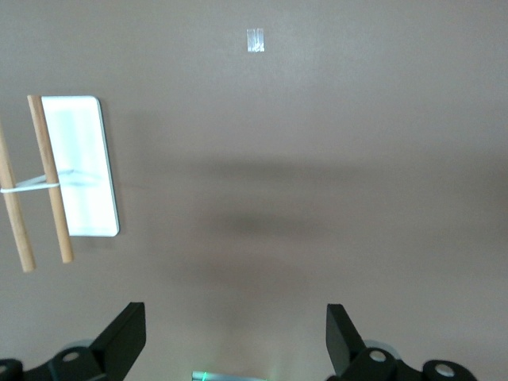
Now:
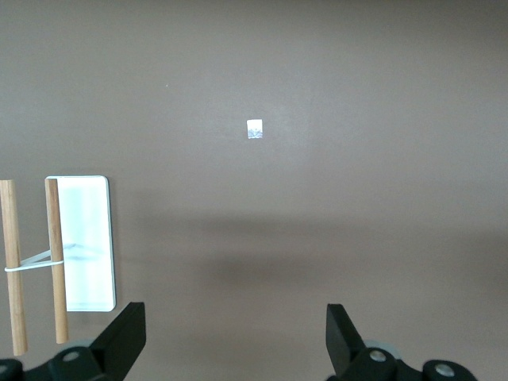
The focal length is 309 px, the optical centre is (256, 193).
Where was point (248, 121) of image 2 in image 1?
[248, 31]
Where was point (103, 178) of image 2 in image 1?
[94, 99]
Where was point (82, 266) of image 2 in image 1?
[82, 191]
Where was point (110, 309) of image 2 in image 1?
[114, 234]
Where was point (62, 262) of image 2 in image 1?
[58, 184]
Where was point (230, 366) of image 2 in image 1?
[233, 288]
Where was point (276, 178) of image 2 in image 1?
[279, 98]
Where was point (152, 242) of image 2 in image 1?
[150, 167]
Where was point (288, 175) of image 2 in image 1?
[292, 94]
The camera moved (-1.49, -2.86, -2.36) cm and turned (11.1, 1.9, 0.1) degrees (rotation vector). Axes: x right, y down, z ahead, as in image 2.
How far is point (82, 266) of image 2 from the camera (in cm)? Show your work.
In image 1: (82, 191)
Lens distortion: small
Without the rotation = (82, 191) rotated by (-11.1, -1.9, -0.1) degrees = (65, 252)
Shift in x = 65 − 82 = -17 px
Pixels from centre = 65 − 256 = -191 px
Depth = (focal length × move right − pixels from centre × move ahead) / shift = (309 × (-1.49) − (-191) × (-2.36)) / (-17) = (-460.41 − 450.76) / (-17) = -911.17 / (-17) = 53.6 cm
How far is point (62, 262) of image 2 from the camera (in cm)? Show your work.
In image 1: (58, 184)
Lens distortion: small
Without the rotation = (58, 184) rotated by (-11.1, -1.9, -0.1) degrees = (40, 245)
Shift in x = 40 − 62 = -22 px
Pixels from centre = 40 − 256 = -216 px
Depth = (focal length × move right − pixels from centre × move ahead) / shift = (309 × (-1.49) − (-216) × (-2.36)) / (-22) = (-460.41 − 509.76) / (-22) = -970.17 / (-22) = 44.1 cm
